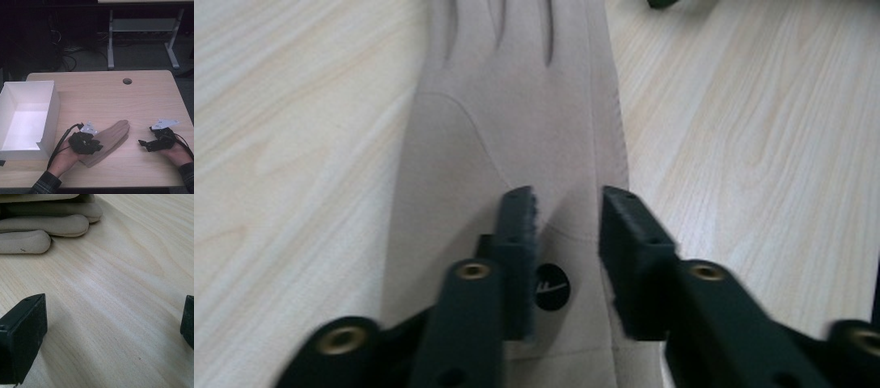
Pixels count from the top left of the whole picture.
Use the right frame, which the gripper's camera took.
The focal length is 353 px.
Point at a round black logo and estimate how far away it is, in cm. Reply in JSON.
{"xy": [552, 287], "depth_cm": 12.7}
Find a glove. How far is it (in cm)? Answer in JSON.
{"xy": [518, 103], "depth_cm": 16.8}
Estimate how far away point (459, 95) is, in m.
0.165
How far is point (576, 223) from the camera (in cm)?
14.5
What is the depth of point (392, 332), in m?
0.064
